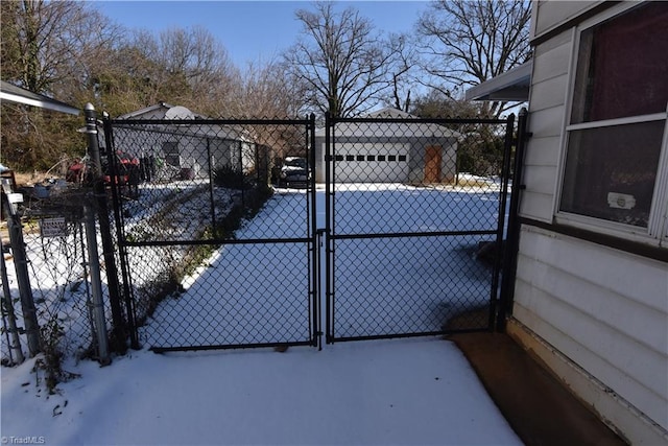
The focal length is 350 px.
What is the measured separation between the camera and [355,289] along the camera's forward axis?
427cm

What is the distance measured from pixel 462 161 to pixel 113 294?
56.6ft

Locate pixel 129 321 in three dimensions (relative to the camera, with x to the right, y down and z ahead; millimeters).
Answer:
(-1645, 791, 2789)

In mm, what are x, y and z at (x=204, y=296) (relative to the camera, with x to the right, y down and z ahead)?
(-1479, 831, 3938)

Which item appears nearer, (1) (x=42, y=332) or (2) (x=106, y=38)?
(1) (x=42, y=332)

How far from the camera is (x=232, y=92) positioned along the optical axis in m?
24.5

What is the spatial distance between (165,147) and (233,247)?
2163mm

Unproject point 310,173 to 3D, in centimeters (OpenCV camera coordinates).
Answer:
(-18, -38, 266)

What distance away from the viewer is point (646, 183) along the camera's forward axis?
185cm

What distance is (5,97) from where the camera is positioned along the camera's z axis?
205 cm

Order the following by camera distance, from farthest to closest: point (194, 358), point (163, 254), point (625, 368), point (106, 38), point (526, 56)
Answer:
1. point (526, 56)
2. point (106, 38)
3. point (163, 254)
4. point (194, 358)
5. point (625, 368)

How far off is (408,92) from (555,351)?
3508cm

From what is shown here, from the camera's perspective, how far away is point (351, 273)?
4.81 meters

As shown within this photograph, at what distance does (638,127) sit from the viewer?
6.17ft

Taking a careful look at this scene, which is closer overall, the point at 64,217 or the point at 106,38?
the point at 64,217

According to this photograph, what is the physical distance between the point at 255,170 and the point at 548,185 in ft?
28.2

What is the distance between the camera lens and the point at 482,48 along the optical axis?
2911 centimetres

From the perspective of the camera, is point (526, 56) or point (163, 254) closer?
point (163, 254)

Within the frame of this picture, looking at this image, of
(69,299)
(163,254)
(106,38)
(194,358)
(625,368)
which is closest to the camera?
(625,368)

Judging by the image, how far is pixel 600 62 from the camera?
6.93 feet

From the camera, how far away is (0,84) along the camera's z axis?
6.93 feet

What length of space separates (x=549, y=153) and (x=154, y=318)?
3.70m

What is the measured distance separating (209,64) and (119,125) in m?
33.5
